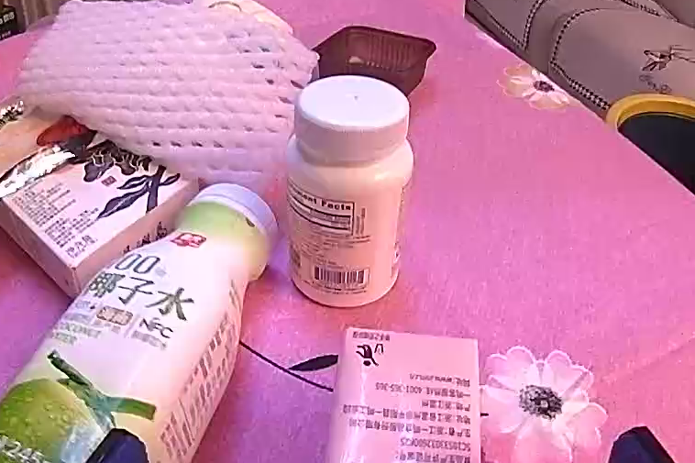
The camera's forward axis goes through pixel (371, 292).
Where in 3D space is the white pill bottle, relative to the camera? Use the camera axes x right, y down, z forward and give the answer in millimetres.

(-7, -32, 191)

